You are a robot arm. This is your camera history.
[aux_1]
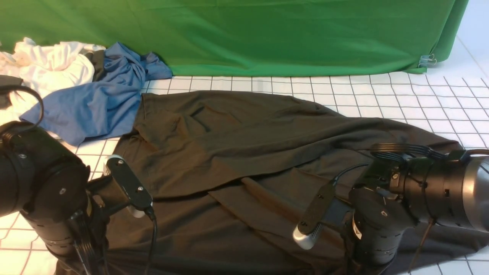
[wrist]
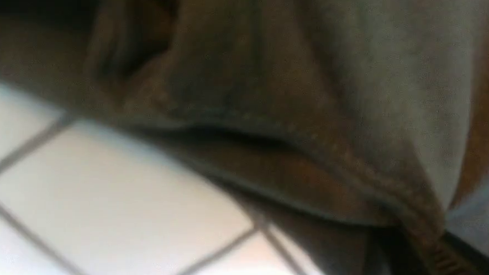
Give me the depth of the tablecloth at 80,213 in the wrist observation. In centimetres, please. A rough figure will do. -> 11 centimeters.
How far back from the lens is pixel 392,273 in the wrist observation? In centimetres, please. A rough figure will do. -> Around 9 centimeters.
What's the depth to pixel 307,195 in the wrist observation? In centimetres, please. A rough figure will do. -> Estimated at 12 centimeters.
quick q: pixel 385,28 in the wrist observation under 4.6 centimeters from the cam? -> nope
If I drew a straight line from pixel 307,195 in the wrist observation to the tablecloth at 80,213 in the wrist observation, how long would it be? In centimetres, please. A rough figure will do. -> ~5 centimeters
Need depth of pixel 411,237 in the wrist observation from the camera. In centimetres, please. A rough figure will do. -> It's 10 centimeters away.
